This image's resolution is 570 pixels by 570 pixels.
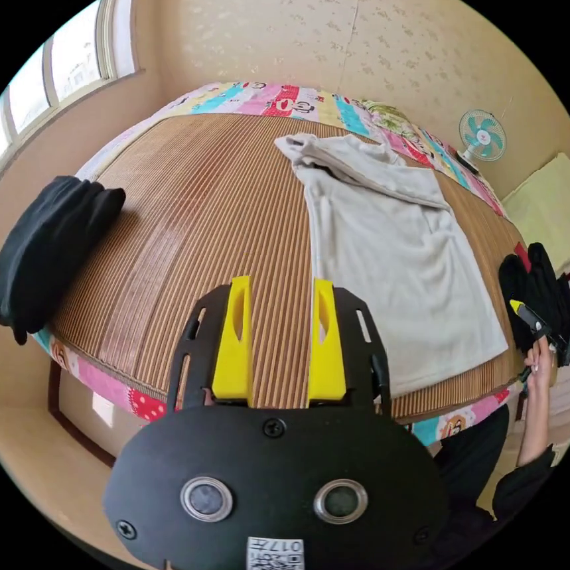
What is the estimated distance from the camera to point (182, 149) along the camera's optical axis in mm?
391

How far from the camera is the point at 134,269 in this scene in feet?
0.804

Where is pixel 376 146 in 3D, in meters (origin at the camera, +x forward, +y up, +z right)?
(0.450, 0.435, 0.291)

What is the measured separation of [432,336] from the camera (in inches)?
10.06

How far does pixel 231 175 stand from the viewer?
1.161 feet

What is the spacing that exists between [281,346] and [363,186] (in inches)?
15.34

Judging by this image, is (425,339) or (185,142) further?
(185,142)

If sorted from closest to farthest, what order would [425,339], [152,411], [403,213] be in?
[152,411] → [425,339] → [403,213]

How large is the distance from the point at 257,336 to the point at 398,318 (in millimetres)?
216

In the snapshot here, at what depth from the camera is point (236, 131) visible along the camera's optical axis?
1.487ft

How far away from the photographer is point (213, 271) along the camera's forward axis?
25.7 centimetres

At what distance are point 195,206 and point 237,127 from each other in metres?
0.392

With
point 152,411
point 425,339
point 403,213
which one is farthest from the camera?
point 403,213

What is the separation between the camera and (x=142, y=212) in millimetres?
293

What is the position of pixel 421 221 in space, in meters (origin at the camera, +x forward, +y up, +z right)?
(0.359, 0.148, 0.325)

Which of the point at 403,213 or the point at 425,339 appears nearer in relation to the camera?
the point at 425,339

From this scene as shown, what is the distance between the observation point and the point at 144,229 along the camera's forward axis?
0.911ft

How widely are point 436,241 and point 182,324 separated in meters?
0.519

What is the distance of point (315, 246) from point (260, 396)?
0.228m

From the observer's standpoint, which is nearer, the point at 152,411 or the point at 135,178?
the point at 152,411

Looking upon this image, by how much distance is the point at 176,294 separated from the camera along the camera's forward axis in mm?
239

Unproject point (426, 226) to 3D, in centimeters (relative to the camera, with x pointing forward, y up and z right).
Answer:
(35.4, 13.6, 33.5)

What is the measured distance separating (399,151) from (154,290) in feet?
3.077
